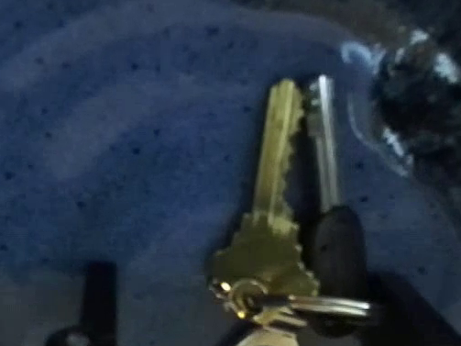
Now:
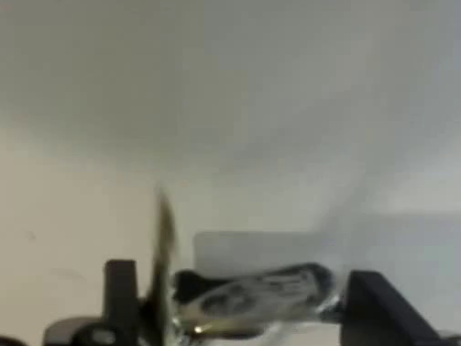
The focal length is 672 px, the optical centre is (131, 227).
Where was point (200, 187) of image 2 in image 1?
out of view
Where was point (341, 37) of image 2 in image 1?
out of view
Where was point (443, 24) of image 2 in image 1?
out of view
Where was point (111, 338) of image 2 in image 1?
on the gripper
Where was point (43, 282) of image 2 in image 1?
out of view
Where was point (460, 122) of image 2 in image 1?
out of view
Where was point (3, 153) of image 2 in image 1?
out of view
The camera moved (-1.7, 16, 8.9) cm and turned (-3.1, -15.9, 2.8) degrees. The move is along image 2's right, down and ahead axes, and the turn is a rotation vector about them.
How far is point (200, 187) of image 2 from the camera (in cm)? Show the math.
In image 1: out of view, so can't triangulate
Depth by eye ~ 17.0 cm
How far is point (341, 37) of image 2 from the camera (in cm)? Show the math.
In image 1: out of view, so can't triangulate
Depth by eye ~ 14.7 cm
